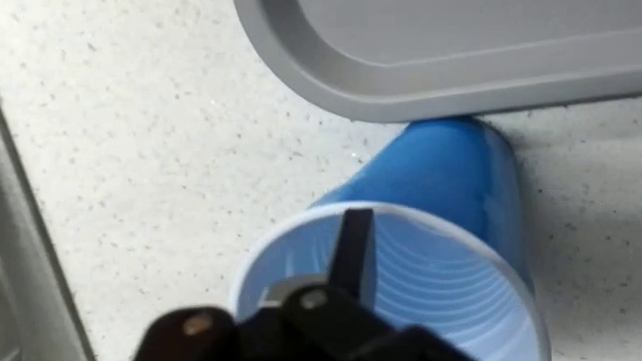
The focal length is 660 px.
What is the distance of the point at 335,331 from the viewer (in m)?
0.104

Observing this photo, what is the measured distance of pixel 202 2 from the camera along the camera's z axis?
0.288 metres

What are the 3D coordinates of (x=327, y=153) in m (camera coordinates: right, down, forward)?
(0.003, -0.012, 0.300)

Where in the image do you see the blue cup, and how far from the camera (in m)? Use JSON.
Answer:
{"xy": [449, 168], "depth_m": 0.204}

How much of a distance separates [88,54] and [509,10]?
0.626 feet

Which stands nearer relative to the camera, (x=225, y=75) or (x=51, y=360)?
(x=225, y=75)

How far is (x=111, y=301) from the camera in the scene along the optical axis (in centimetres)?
38.1

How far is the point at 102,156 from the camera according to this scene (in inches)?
13.41

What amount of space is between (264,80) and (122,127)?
0.079 metres

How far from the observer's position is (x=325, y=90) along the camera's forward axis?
10.57 inches

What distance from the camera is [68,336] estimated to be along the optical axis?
1.317 feet

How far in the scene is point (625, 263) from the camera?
276mm

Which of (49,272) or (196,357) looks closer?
(196,357)

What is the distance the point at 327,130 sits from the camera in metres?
0.295

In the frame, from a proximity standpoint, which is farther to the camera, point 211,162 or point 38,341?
point 38,341

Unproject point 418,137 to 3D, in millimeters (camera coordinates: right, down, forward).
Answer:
(36, -16, 241)

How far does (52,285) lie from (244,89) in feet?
0.560

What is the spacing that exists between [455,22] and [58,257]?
0.252 metres
